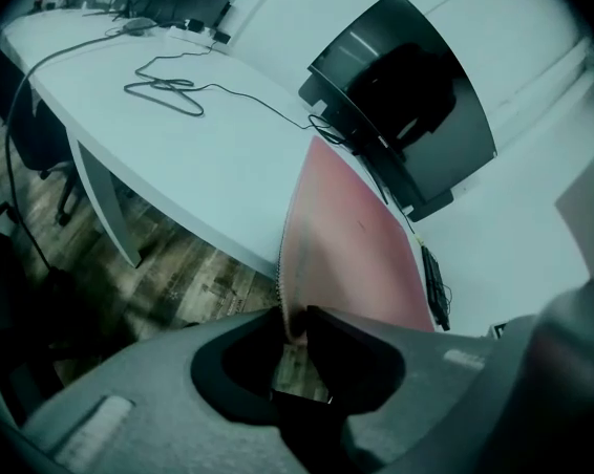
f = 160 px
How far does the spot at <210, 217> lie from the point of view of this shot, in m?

0.099 m.

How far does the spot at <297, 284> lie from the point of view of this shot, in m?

0.119 m.

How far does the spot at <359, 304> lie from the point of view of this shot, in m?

0.145 m.

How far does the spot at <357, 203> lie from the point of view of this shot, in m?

0.256 m.

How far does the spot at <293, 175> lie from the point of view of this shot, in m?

0.184 m.

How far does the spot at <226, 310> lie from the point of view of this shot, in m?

0.737 m.

